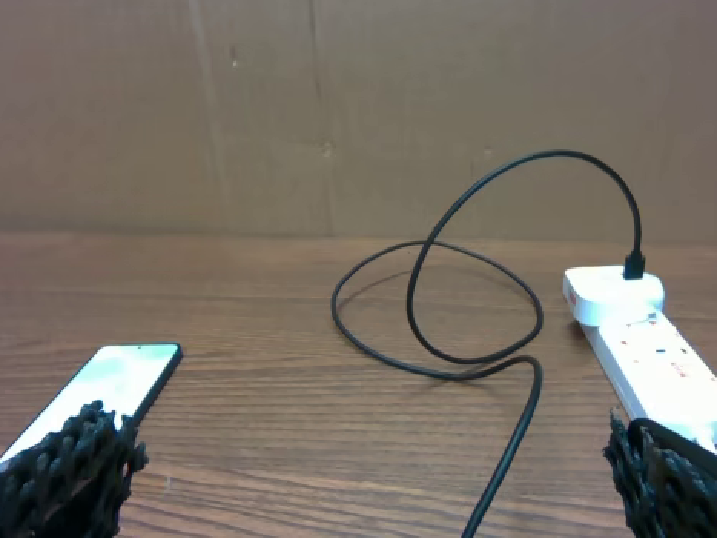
The side of the gripper that the phone is on is the left.
The along-axis distance from the fingertips to the phone works out to 247 millimetres.
